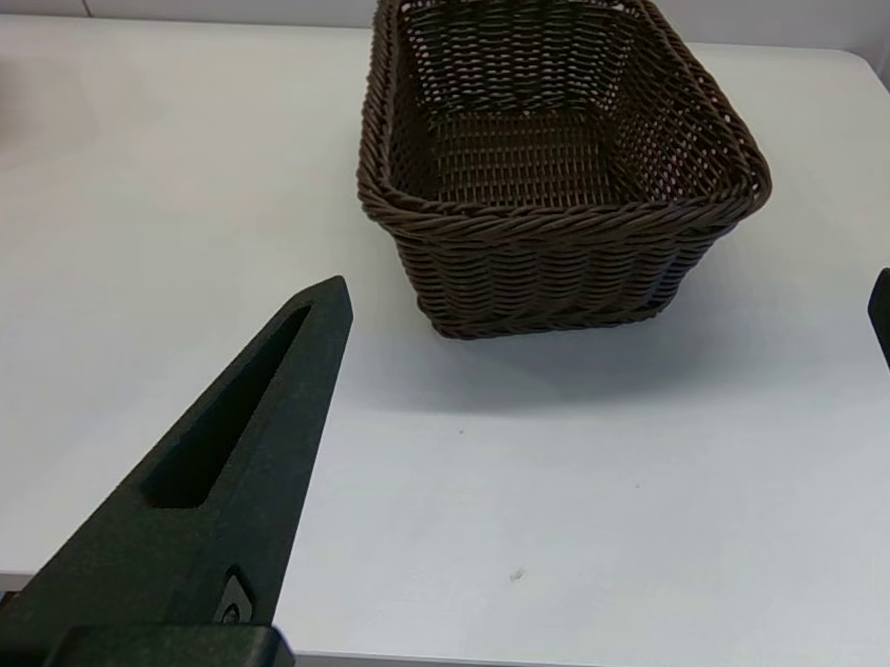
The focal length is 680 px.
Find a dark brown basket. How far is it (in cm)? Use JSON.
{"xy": [561, 164], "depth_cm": 50.1}
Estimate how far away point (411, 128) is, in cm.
43.7
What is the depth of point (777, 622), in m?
0.26
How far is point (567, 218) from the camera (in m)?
0.31
